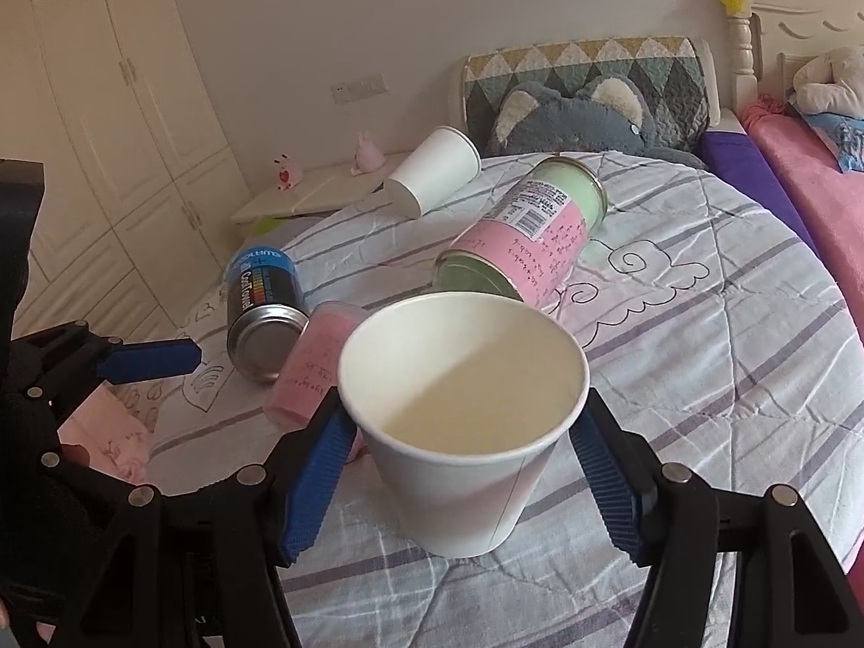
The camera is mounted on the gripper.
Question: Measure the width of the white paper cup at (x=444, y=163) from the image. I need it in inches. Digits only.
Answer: 2.4

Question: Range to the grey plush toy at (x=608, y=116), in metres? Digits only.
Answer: 0.820

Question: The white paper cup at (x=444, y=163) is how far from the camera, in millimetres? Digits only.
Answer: 399

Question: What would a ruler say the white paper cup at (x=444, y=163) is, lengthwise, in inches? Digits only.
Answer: 4.2

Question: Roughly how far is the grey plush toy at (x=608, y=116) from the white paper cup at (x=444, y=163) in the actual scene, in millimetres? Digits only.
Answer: 613

